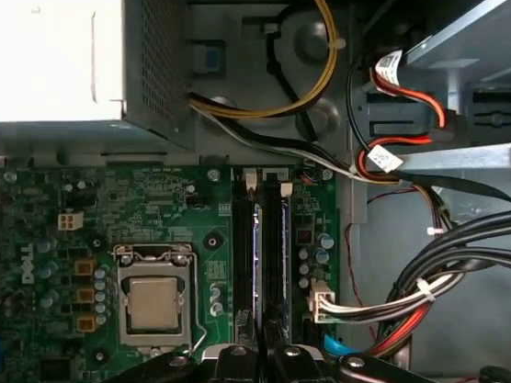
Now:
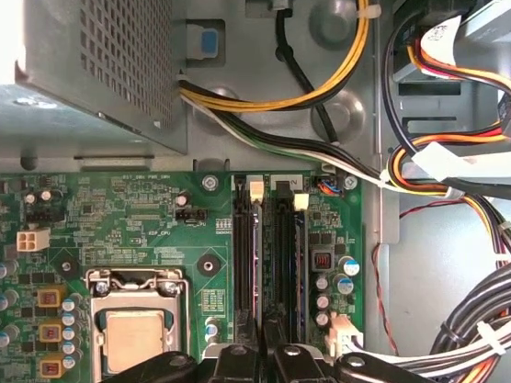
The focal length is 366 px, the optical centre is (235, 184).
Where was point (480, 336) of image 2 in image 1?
[419, 289]
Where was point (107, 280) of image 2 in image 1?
[130, 253]
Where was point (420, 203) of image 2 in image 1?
[384, 191]
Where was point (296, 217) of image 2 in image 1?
[282, 202]
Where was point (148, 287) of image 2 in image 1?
[164, 259]
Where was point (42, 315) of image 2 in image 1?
[77, 282]
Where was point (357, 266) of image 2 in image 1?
[332, 241]
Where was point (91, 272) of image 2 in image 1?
[117, 247]
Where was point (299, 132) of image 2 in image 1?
[285, 133]
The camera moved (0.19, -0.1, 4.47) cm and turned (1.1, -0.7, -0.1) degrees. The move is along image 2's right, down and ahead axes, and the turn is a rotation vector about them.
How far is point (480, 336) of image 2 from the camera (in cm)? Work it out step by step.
Match in image 1: (419, 289)
Lens distortion: small
Corrected for the turn = (419, 289) rotated by (-1.1, 0.7, 0.1) degrees = (426, 298)
Parallax in x = 426 − 480 = -54 px
Pixels from centre = 426 − 235 = 191 px
Depth = (focal length × move right − pixels from centre × move ahead) / parallax = (366 × 0.19 − 191 × 4.47) / (-54) = (69.54 − 853.77) / (-54) = -784.23 / (-54) = 14.5 cm
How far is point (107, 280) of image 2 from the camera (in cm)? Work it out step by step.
Match in image 1: (130, 253)
Lens distortion: small
Corrected for the turn = (130, 253) rotated by (-1.1, 0.7, 0.1) degrees = (134, 260)
Parallax in x = 134 − 107 = 27 px
Pixels from centre = 134 − 235 = -101 px
Depth = (focal length × move right − pixels from centre × move ahead) / parallax = (366 × 0.19 − (-101) × 4.47) / 27 = (69.54 − (-451.47)) / 27 = 521.01 / 27 = 19.3 cm
